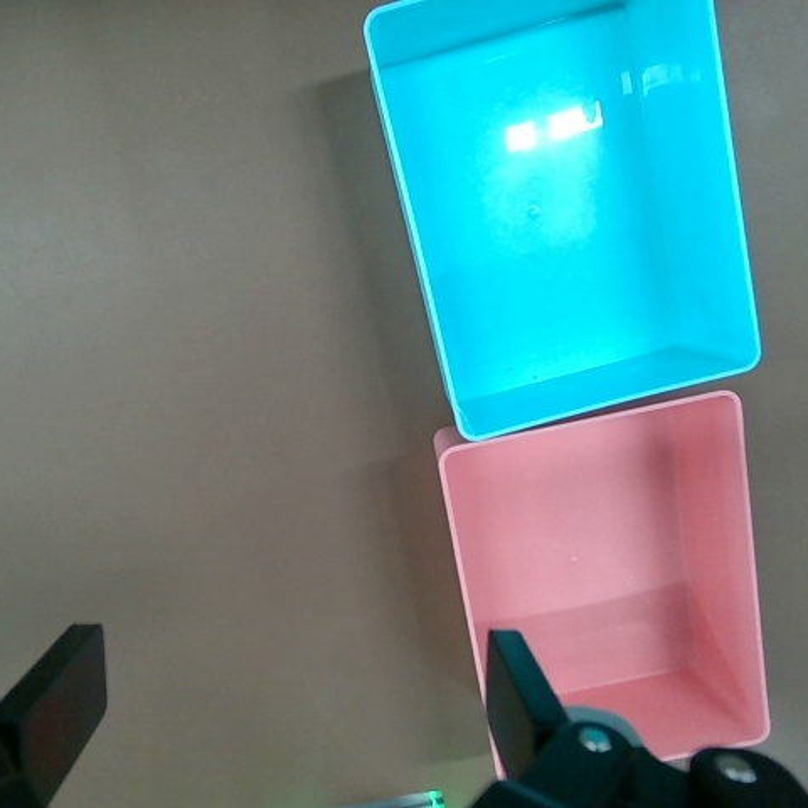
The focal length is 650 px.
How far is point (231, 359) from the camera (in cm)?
59.0
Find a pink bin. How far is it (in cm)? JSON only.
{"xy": [603, 529], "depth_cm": 62.3}
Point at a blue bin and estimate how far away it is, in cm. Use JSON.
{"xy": [559, 138], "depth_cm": 55.9}
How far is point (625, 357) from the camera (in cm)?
59.4
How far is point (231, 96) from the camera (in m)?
0.549
